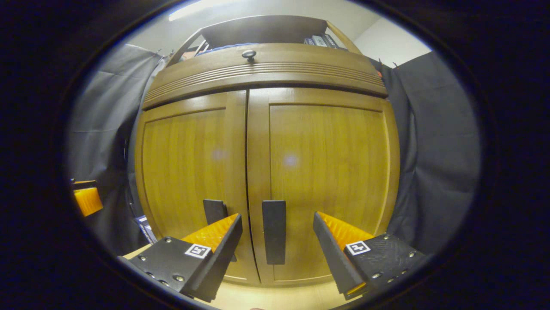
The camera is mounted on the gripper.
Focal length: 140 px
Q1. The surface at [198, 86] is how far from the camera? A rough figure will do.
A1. 19 centimetres

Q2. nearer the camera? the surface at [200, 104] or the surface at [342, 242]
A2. The surface at [342, 242]

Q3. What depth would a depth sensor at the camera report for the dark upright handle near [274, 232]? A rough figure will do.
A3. 17 centimetres

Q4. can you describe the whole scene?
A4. a wooden cabinet with two closed doors and a panel with a round knob above them fills most of the view, with dark cloth hanging on both sides. two gripper fingers with orange parts reach in from the bottom, and the round lens edge leaves the corners black.

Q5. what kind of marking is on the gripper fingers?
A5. each one has a small black and white square marker.

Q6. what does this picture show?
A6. a fisheye view of a closed two-door wooden cabinet with a gripper's two fingers in front of it.

